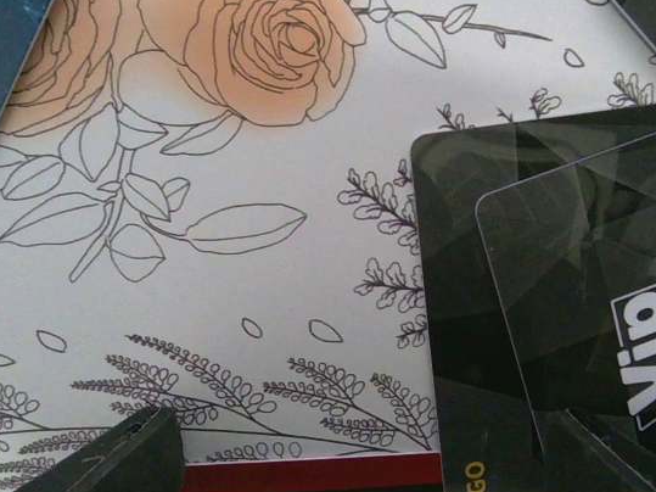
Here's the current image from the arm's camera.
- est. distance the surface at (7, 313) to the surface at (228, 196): 4.2 centimeters
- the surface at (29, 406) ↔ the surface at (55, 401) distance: 0.4 centimeters
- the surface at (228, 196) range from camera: 8.9 centimeters
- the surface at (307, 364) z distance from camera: 9.7 centimeters
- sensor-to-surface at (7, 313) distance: 9.1 centimeters
